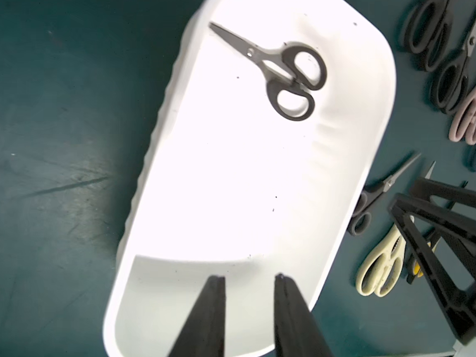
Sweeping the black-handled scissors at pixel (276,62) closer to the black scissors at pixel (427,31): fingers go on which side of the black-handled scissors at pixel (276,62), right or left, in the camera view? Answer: left
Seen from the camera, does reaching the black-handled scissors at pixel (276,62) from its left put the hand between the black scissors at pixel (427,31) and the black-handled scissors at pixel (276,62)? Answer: no
